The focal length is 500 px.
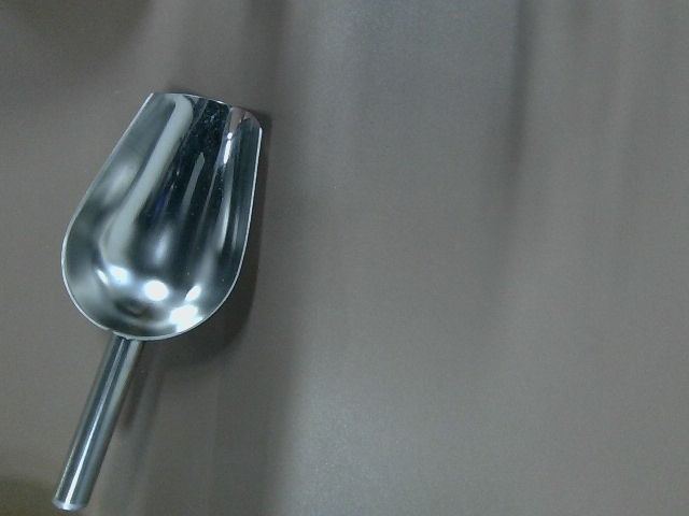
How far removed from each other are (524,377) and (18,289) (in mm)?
303

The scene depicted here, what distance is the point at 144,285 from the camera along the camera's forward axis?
0.839ft

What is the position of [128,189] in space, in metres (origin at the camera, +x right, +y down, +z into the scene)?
(-0.113, -0.035, 0.259)

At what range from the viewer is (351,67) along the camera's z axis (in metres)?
0.286

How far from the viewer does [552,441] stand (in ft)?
0.946

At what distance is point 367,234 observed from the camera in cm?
28.7

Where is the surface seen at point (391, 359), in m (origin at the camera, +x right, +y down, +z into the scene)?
(0.026, 0.060, 0.289)

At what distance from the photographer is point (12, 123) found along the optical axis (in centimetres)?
29.4

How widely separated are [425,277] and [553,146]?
0.342 feet

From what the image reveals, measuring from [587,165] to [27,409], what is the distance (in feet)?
1.174

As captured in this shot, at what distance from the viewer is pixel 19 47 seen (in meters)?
0.293

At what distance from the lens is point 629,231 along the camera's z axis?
28.4cm

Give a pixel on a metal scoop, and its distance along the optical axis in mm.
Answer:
(163, 238), 258 mm

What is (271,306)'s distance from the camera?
0.290 metres

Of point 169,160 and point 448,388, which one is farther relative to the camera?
point 448,388

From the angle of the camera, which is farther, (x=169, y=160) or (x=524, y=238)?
(x=524, y=238)

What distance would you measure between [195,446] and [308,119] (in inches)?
7.98
